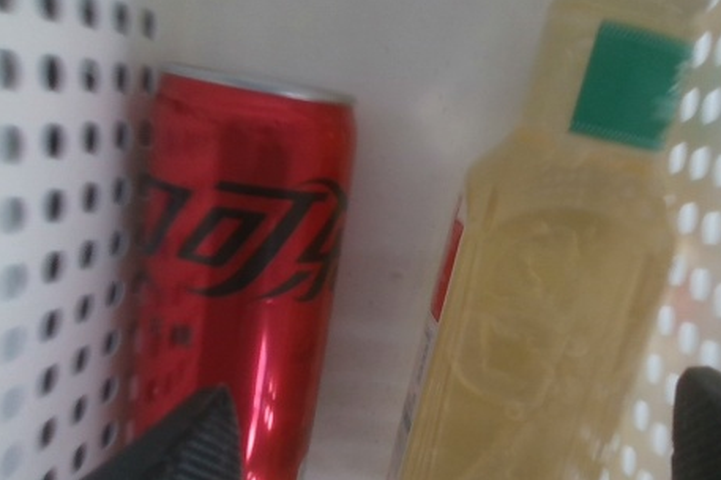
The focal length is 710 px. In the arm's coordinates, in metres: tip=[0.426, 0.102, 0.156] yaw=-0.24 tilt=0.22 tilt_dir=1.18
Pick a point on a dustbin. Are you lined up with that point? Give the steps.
Dustbin: pixel (29, 202)
Going straight down, the gripper lands at: (443, 308)
Error right in the picture ≈ -0.101 m
Error up in the picture ≈ 0.037 m
Picture right, in the arm's axes = (cos(yaw), sin(yaw)) = (cos(-0.24), sin(-0.24)) = (0.971, -0.238)
Picture up, in the arm's axes = (-sin(yaw), cos(yaw)) = (0.238, 0.971)
Move = error right × picture right + error up × picture up = -0.101 × (0.971, -0.238) + 0.037 × (0.238, 0.971) = (-0.089, 0.060) m
New position = tip + move = (0.426, 0.102) + (-0.089, 0.060) = (0.337, 0.162) m
Length of the move = √((-0.089)² + 0.060²) = 0.107 m
Lined up (within 0.02 m)? 0.107 ≥ 0.02, so no
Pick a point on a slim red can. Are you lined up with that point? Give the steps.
Slim red can: pixel (242, 266)
Going straight down, the gripper lands at: (443, 308)
Error right in the picture ≈ -0.056 m
Error up in the picture ≈ 0.017 m
Picture right, in the arm's axes = (cos(yaw), sin(yaw)) = (cos(-0.24), sin(-0.24)) = (0.971, -0.238)
Picture up, in the arm's axes = (-sin(yaw), cos(yaw)) = (0.238, 0.971)
Move = error right × picture right + error up × picture up = -0.056 × (0.971, -0.238) + 0.017 × (0.238, 0.971) = (-0.050, 0.030) m
New position = tip + move = (0.426, 0.102) + (-0.050, 0.030) = (0.376, 0.132) m
Length of the move = √((-0.050)² + 0.030²) = 0.058 m
Lined up (within 0.02 m)? 0.058 ≥ 0.02, so no
